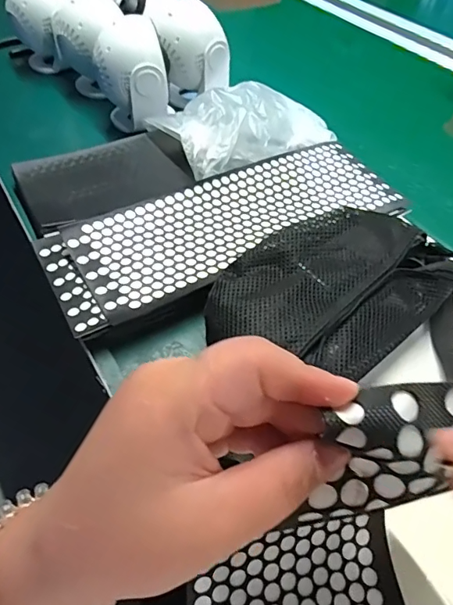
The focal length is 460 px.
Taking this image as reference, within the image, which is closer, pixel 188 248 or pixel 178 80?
pixel 188 248

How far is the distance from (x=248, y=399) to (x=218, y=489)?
0.029m

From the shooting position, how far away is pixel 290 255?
1.396 ft

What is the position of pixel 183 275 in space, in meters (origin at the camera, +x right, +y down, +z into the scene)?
(-0.041, -0.026, 0.440)

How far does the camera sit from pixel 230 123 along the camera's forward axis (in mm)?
543

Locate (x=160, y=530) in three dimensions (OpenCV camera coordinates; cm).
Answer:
(-1.9, 6.7, 13.6)

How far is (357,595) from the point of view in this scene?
0.291 metres

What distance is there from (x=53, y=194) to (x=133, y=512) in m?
0.452

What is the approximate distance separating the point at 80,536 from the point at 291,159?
1.639 ft

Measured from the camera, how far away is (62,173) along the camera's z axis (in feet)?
1.767

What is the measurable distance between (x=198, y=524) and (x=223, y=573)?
0.556ft

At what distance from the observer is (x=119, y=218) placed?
480 mm

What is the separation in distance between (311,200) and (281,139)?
0.094 meters

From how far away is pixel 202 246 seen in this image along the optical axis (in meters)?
0.469

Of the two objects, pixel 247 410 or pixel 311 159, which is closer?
pixel 247 410

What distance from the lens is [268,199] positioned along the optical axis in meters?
0.525

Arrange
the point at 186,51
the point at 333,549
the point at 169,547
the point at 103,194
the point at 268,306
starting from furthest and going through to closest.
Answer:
the point at 186,51 > the point at 103,194 > the point at 268,306 > the point at 333,549 > the point at 169,547

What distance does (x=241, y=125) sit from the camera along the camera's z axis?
541 mm

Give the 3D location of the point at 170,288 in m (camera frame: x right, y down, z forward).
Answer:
(-0.051, -0.013, 0.428)

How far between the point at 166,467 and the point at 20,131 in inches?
25.79

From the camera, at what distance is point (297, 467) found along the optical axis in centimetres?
15.0

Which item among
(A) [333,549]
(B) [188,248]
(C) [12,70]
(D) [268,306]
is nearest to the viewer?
(A) [333,549]

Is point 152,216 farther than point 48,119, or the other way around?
point 48,119
